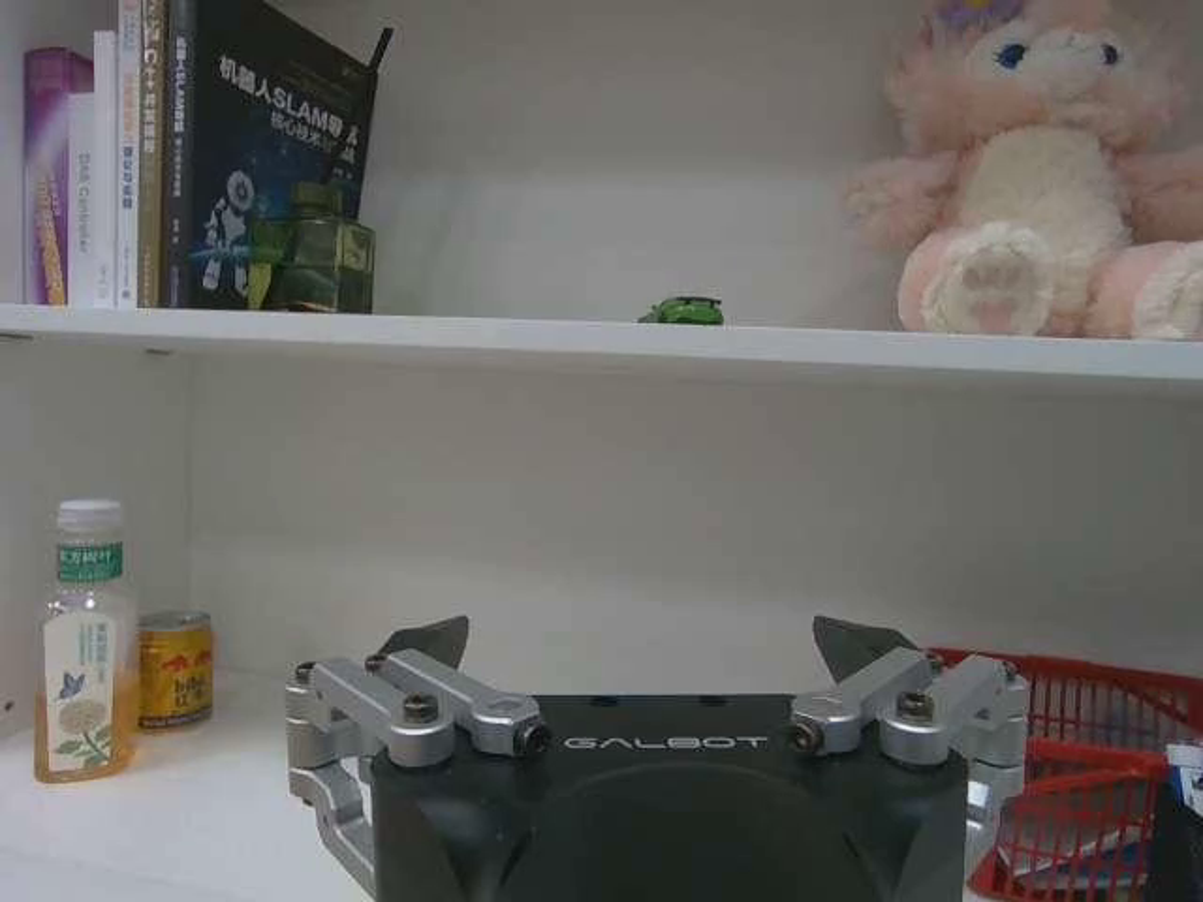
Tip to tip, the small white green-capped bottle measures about 20.5 centimetres.
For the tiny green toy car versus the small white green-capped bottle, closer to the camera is the tiny green toy car.
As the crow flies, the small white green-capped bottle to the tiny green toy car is 48.4 centimetres.
